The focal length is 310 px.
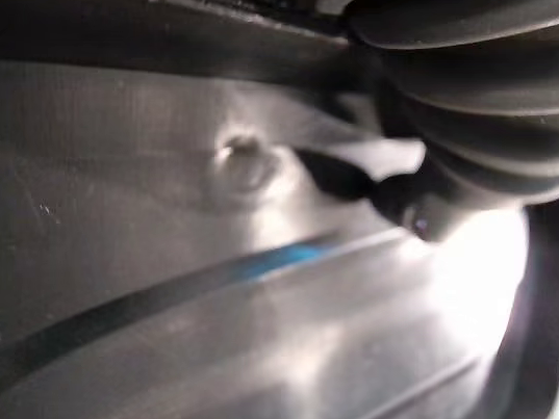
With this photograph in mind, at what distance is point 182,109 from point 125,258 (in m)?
0.047

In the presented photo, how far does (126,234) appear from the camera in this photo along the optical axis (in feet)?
0.309

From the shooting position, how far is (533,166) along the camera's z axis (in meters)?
0.062

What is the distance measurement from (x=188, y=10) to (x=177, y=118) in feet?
0.103

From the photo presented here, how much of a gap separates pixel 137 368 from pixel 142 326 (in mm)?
13

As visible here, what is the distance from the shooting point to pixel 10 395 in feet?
0.294

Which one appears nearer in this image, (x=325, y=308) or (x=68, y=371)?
(x=68, y=371)

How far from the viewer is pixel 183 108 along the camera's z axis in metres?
0.093

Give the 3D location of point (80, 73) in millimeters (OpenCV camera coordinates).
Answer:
(-50, -34, 83)

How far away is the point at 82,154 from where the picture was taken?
87 mm

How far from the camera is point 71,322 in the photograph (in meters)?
0.093

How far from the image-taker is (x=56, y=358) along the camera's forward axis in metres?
0.093

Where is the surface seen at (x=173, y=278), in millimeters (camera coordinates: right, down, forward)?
(-33, 22, 101)

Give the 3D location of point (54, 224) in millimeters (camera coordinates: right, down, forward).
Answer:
(-60, 4, 88)

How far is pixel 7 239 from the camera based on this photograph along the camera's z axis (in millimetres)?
85

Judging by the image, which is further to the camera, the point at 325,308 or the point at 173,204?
the point at 325,308

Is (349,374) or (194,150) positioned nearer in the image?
(194,150)

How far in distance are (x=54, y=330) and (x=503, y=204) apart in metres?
0.124

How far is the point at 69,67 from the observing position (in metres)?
0.082
